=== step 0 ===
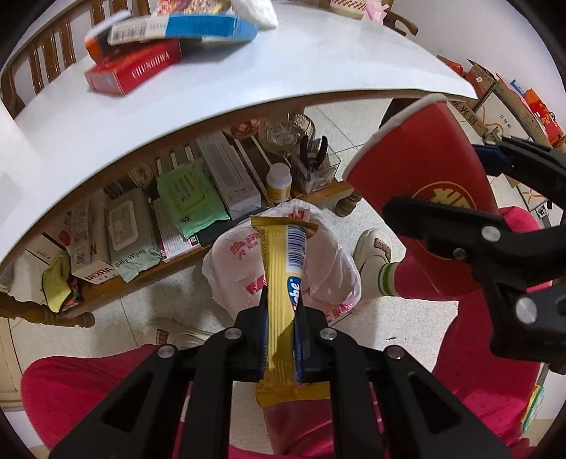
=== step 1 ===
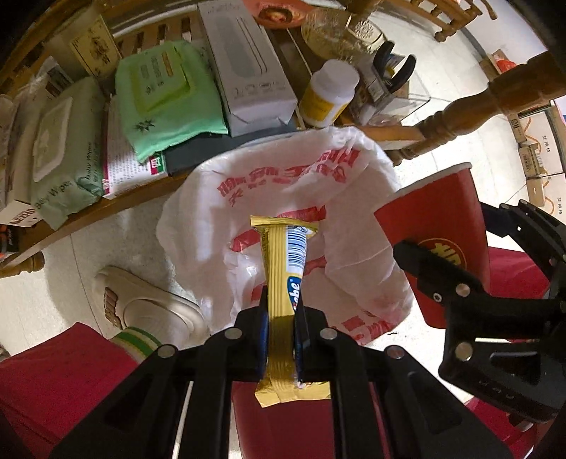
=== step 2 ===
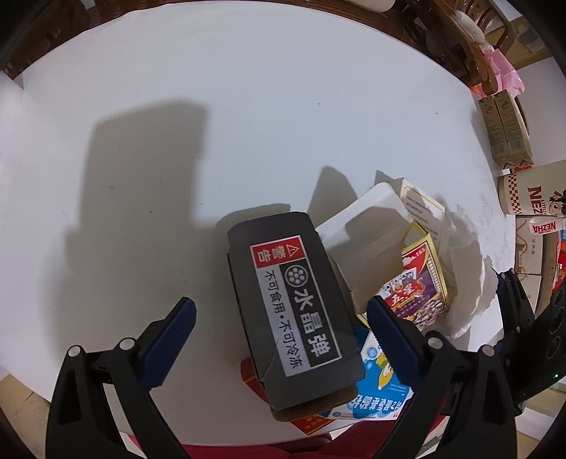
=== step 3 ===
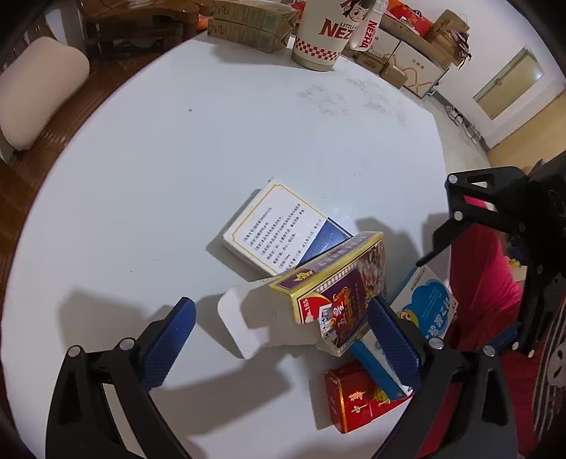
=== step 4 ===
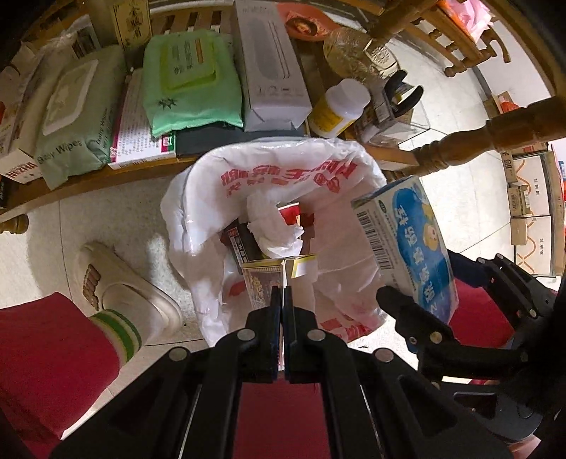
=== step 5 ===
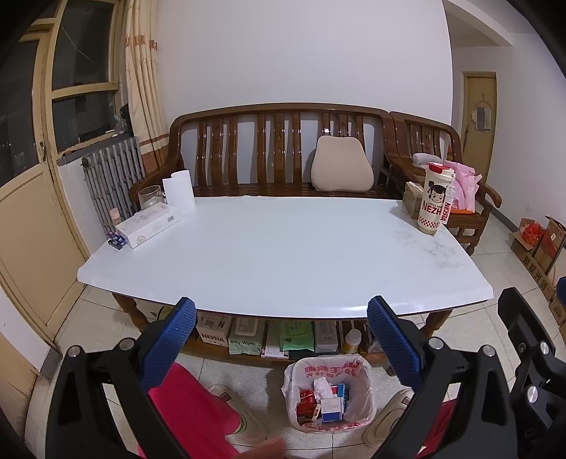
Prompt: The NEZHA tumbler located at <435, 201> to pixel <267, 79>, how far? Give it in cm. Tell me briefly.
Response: Straight line: 139.9 centimeters.

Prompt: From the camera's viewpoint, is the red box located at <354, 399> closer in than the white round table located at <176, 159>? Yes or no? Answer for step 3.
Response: Yes

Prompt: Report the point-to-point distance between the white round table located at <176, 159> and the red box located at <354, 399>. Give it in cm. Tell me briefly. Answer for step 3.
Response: Approximately 23.7 centimeters.

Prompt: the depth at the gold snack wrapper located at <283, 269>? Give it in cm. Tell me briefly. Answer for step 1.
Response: Somewhere near 10.2 centimeters.

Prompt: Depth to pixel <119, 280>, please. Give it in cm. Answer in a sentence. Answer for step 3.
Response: That's 12.6 centimeters.

